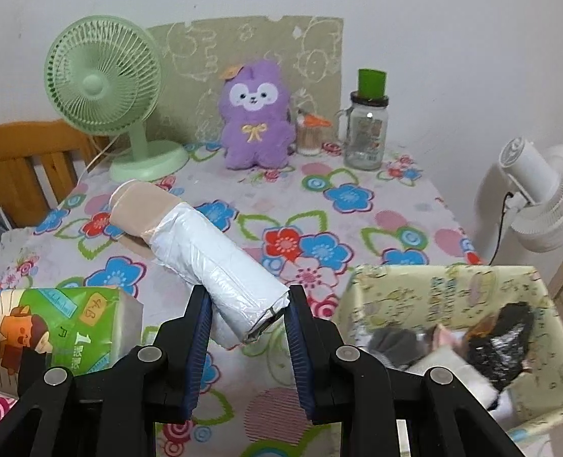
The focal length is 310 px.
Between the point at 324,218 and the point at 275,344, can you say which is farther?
the point at 324,218

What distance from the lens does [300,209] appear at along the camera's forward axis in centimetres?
47.8

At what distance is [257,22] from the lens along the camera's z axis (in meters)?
0.533

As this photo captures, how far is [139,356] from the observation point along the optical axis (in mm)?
74

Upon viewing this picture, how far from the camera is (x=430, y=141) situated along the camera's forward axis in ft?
2.257

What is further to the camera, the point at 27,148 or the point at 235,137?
the point at 27,148

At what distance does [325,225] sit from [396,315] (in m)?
0.204

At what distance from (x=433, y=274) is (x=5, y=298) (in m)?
0.286

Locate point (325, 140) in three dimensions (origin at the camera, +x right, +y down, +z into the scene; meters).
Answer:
(0.102, -0.197, 0.682)

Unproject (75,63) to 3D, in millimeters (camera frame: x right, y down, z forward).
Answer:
(-315, -258, 358)

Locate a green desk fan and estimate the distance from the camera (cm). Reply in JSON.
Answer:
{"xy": [108, 102], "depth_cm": 41.1}

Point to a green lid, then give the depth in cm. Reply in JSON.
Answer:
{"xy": [372, 84], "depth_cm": 48.9}

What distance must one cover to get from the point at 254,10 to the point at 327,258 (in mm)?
504

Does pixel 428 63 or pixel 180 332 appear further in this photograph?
pixel 428 63

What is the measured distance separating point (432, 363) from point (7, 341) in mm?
239

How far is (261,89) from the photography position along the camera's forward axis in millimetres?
552

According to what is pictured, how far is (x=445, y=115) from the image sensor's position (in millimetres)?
644

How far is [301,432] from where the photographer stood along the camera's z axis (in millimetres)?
222

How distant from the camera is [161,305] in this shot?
1.067 ft

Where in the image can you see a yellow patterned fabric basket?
[549,308]

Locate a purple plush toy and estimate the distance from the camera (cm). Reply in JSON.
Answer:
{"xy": [255, 123], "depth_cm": 54.4}

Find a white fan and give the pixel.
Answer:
[544,194]
